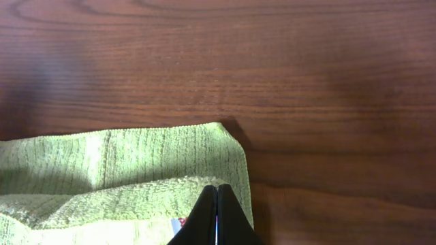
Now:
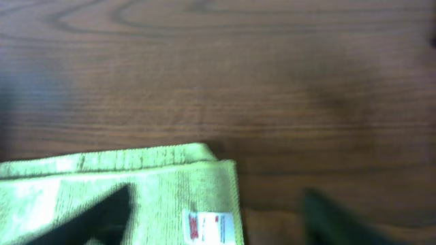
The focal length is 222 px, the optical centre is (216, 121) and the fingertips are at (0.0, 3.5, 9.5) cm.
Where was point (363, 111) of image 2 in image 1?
[386, 93]
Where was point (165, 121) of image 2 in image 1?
[186, 101]
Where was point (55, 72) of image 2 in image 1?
[80, 54]
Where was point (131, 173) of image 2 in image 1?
[154, 148]
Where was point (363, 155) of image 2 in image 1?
[384, 137]
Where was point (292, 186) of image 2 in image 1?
[310, 165]
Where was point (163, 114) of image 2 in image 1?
[184, 94]
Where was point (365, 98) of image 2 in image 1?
[389, 81]
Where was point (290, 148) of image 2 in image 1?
[309, 129]
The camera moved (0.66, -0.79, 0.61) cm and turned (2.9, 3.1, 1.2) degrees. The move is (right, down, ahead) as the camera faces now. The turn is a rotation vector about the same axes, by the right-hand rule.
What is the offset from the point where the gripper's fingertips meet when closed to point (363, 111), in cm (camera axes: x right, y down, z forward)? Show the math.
Match in image 1: (386, 93)
Lens distortion: small
Corrected for the turn = (386, 93) rotated by (-2.9, -3.1, -1.2) degrees = (366, 102)
Disparity in y = 102 - 111 = -9 px, too small to triangulate
Estimated depth: about 18.3 cm
Right of the camera: about 12.3 cm
Down from the camera: about -0.9 cm
From the fingertips = (right, down, depth) - fingertips = (12.3, -0.9, 18.3) - (0.0, 3.5, 9.5) = (12.3, -4.4, 8.8) cm
If I closed now, would that point be between the fingertips? no
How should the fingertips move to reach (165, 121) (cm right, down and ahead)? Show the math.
Match in image 1: (186, 101)
Lens distortion: small
Corrected for the turn = (186, 101) rotated by (-2.9, -3.1, -1.2) degrees = (173, 113)
Disparity in x = 173 - 165 = 8 px, too small to triangulate
Estimated depth: about 20.5 cm
Right of the camera = (x - centre x) * depth / focal length = (165 - 216) * 20.5 / 222 = -4.7 cm
Down from the camera = (y - centre y) * depth / focal length = (121 - 121) * 20.5 / 222 = 0.0 cm
From the fingertips = (right, down, depth) - fingertips = (-4.7, 0.0, 20.5) - (0.0, 3.5, 9.5) = (-4.7, -3.5, 11.0) cm
If I closed now, would that point be between the fingertips? no
